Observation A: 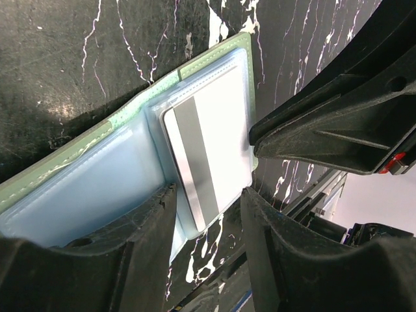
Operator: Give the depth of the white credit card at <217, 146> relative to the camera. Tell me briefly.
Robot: Somewhere near 156 millimeters.
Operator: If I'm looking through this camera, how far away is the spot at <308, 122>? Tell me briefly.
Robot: Looks like 157 millimeters.
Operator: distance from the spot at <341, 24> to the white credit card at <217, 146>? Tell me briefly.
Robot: About 250 millimeters.
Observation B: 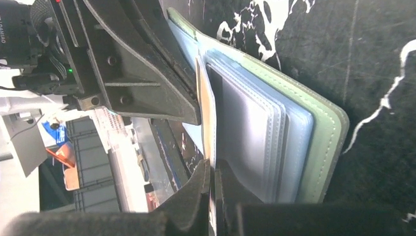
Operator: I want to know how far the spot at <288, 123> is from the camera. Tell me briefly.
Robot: It's 102 millimeters away.
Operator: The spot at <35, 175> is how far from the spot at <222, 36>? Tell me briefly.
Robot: Close to 3355 millimeters.
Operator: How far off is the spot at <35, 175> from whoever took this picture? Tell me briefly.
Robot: Roughly 2914 millimeters.
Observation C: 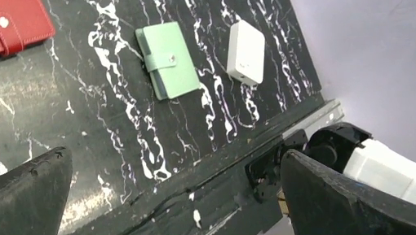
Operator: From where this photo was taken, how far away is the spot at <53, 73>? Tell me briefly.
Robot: About 393 millimeters.
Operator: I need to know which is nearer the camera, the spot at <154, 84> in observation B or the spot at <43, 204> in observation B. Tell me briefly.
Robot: Looks like the spot at <154, 84> in observation B.
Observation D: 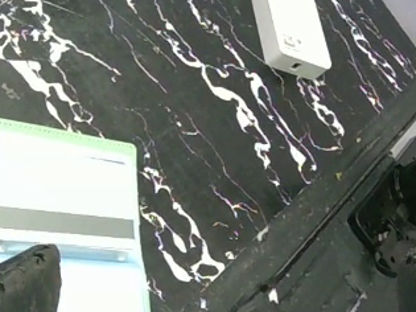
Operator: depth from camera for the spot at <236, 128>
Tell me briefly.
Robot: It's roughly 473 millimeters from the lens.
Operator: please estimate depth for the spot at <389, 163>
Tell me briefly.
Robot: Roughly 593 millimeters from the viewpoint.
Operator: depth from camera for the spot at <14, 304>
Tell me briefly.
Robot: Depth: 120 millimeters.
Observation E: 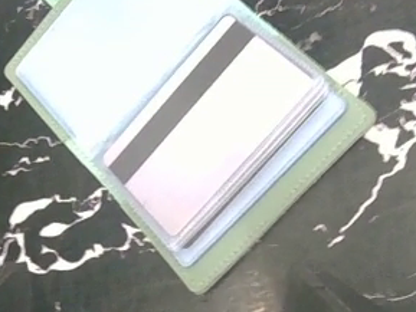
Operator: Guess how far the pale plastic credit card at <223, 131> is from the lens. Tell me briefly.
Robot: 263 millimeters or so.
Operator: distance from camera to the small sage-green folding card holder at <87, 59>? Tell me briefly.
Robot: 298 millimeters, roughly.
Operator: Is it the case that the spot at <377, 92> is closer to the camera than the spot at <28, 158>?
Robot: Yes.
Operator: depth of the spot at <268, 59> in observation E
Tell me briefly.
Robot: Close to 264 millimeters.
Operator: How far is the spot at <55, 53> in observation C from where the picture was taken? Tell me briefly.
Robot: That's 399 millimeters.
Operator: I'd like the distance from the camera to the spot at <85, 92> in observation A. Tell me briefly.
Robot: Maybe 101 millimeters.
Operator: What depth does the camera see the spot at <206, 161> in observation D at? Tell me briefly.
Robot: 437 millimeters.
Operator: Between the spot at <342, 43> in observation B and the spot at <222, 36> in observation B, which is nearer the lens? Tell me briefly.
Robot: The spot at <342, 43> in observation B, I think.
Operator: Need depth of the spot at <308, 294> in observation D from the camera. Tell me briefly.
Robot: Looks like 441 millimeters.
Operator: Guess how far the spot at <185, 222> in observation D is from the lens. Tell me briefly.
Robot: Close to 398 millimeters.
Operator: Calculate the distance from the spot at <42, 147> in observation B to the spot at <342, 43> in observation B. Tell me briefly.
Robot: Just about 1379 millimeters.
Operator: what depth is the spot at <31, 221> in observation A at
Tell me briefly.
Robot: 89 millimeters from the camera.
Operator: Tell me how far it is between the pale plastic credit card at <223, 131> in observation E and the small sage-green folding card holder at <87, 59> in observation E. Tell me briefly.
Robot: Just about 82 millimeters.
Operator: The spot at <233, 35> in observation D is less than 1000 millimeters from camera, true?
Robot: Yes.
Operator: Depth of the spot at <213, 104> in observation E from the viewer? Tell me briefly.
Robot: 268 millimeters, roughly.
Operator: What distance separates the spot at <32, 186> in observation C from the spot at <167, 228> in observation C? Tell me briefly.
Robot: I get 380 millimeters.
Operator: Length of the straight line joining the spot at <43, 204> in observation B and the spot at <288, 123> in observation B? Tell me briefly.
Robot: Estimated: 3264 millimeters.
